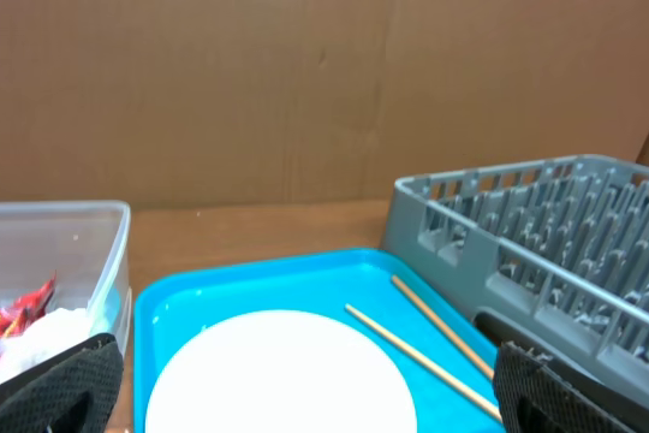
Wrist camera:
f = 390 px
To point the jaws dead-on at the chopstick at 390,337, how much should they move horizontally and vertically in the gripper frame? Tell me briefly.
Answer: It's 3.0 inches right and 7.5 inches down.
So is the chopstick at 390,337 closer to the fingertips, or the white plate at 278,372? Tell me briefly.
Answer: Nearer: the white plate
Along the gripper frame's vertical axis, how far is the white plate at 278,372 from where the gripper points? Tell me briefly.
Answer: Move 7.3 inches down.
